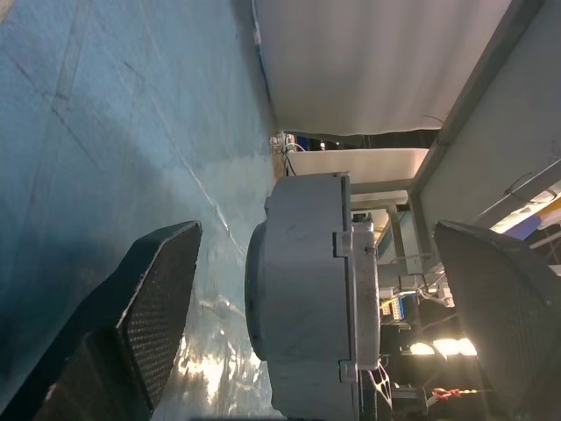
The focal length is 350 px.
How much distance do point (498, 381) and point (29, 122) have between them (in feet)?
0.430

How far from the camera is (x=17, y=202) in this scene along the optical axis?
0.083 m

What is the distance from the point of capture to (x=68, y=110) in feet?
0.344

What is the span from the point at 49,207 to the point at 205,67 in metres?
0.217

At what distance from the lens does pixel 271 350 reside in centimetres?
9.7

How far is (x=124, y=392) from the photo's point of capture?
0.065 m

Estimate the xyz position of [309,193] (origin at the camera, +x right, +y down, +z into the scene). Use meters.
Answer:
(0.009, -0.007, 0.111)

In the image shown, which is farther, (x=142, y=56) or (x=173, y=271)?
(x=142, y=56)

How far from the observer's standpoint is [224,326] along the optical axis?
25.5 centimetres

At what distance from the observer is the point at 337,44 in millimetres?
681

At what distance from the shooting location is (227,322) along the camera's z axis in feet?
0.868

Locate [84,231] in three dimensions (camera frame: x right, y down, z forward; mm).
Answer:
(-61, 6, 106)

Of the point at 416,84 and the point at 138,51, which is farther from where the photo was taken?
the point at 416,84

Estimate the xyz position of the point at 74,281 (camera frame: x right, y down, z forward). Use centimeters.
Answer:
(-6.0, 2.0, 9.9)

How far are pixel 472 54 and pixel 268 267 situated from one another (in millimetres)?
818

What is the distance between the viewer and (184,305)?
0.323ft

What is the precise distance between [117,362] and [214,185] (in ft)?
0.694

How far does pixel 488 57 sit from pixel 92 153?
2.965 feet

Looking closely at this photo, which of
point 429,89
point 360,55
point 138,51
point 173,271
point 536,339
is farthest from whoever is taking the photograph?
point 429,89

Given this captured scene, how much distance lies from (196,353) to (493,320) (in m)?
0.157

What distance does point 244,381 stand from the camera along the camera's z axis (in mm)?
297

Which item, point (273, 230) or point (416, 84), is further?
point (416, 84)

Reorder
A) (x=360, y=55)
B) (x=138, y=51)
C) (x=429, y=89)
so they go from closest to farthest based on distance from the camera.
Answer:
(x=138, y=51), (x=360, y=55), (x=429, y=89)
